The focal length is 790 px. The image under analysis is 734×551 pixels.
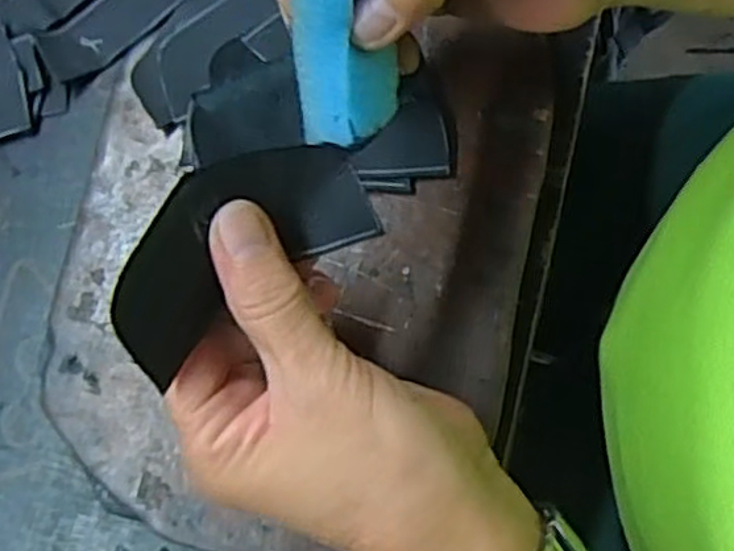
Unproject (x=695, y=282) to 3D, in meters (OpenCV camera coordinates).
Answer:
(0.131, 0.003, 0.303)

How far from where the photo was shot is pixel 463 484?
0.23 m

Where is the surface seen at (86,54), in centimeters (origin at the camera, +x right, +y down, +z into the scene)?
(-12.1, -9.7, 36.2)

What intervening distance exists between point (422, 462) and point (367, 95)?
4.17 inches

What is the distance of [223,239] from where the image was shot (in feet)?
0.75

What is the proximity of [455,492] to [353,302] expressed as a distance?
101 mm

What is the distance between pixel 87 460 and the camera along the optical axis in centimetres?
30.7

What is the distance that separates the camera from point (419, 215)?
309 mm

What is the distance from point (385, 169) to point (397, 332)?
6.3 centimetres

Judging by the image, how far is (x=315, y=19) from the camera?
0.737 ft

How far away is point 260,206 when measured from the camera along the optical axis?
23.3 cm

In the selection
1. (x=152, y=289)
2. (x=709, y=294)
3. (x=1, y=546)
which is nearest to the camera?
(x=152, y=289)

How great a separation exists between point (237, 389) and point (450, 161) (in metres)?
0.12

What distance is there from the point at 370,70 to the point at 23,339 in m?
0.20

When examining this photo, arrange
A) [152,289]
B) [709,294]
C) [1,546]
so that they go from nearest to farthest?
1. [152,289]
2. [709,294]
3. [1,546]

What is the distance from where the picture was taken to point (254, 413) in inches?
9.38

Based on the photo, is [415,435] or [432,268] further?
[432,268]

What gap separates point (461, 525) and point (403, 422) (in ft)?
0.11

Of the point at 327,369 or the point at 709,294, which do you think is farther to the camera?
the point at 709,294

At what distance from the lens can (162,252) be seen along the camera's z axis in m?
0.22

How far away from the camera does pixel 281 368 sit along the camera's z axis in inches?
9.09

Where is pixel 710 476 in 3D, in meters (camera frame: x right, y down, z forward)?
(0.125, 0.073, 0.279)

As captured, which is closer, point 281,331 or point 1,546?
point 281,331
